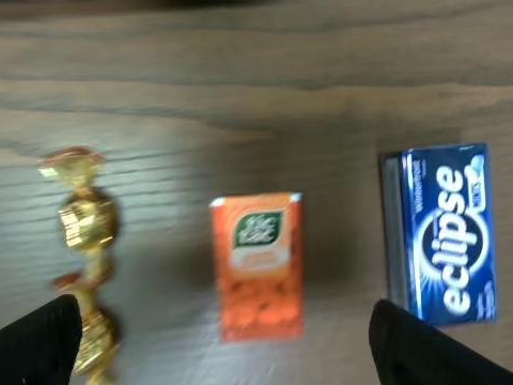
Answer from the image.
Relative to the end effector, the blue mint pack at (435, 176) falls on the right.
In this image, the gold candy at (89, 217) sits on the gripper's left.
Counting only the direction the gripper points, the blue mint pack is ahead of the jaw tips by 6.9 cm.
The left/right gap between the gripper fingers and the orange box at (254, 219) measures 1.2 cm right.
